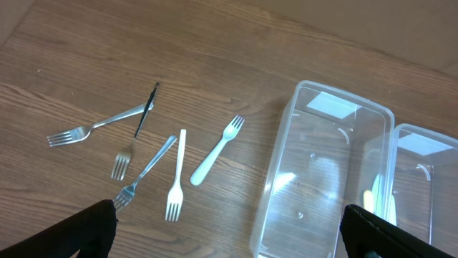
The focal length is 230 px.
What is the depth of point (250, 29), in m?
0.544
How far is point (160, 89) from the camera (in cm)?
47.7
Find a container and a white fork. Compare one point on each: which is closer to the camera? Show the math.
Container: pixel (330, 160), depth ≈ 47.7 cm
White fork: pixel (175, 193), depth ≈ 42.3 cm
Depths: 42.3 < 47.7
Closer to the camera: white fork
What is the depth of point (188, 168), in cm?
44.0
